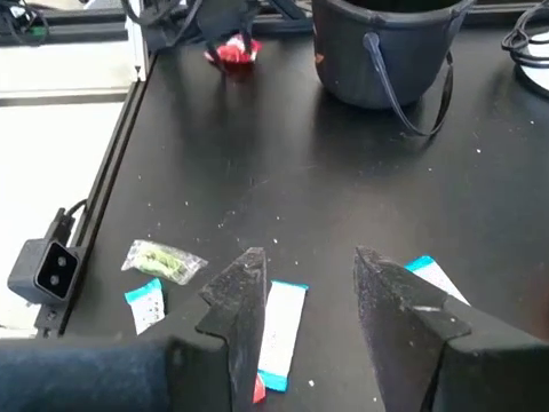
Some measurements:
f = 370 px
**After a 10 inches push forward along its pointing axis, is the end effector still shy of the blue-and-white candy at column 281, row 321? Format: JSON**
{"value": false}

